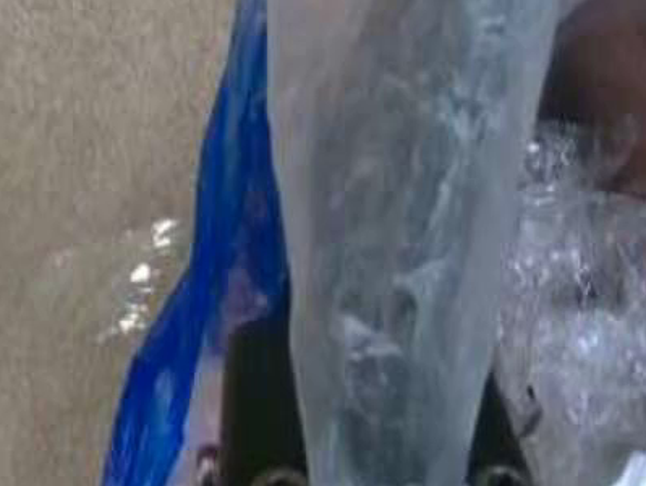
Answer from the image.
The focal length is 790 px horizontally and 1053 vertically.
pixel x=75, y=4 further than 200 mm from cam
Yep
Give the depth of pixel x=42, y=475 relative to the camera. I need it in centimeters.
~39.3 cm
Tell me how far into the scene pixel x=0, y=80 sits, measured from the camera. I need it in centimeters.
~41.6 cm
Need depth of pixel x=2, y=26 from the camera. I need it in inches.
~16.6 in
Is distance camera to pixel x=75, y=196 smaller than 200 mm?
Nope
